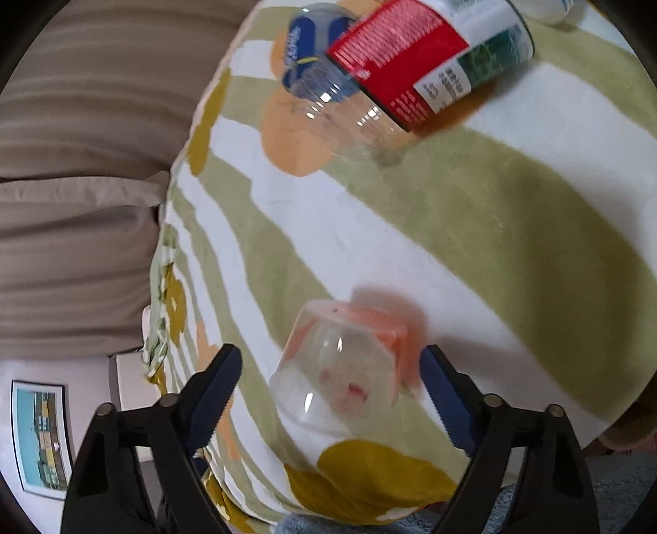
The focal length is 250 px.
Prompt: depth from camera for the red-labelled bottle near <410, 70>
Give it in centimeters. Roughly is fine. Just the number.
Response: 7

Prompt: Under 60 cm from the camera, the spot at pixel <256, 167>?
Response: yes

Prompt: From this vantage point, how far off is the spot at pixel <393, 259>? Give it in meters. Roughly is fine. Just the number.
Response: 0.15

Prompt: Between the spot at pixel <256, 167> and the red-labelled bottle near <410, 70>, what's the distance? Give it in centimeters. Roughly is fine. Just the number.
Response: 23

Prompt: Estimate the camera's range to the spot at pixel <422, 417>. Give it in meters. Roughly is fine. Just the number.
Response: 0.13

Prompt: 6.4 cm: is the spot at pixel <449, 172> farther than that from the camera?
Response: yes

